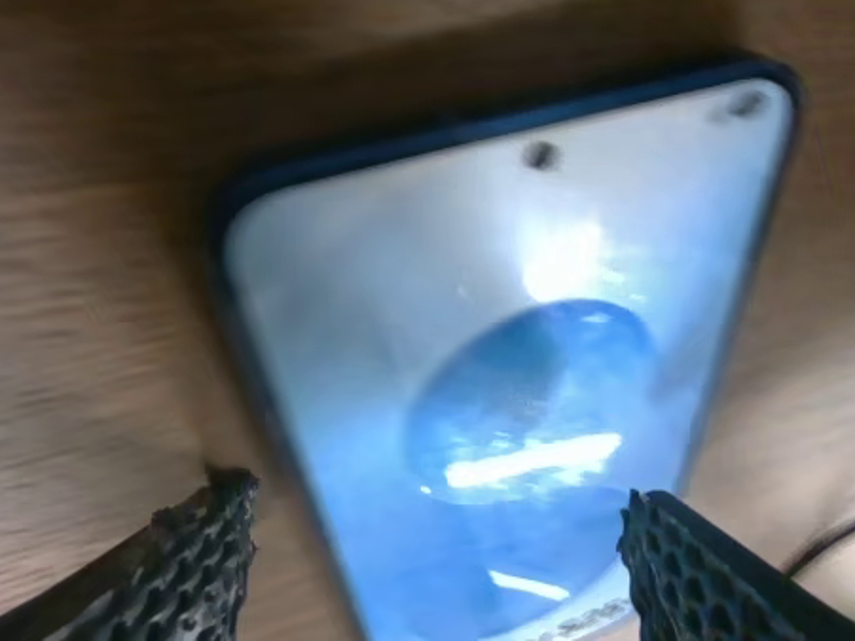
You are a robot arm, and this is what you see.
Which one, up or down in the camera frame, makes the tool point straight at the phone?
up
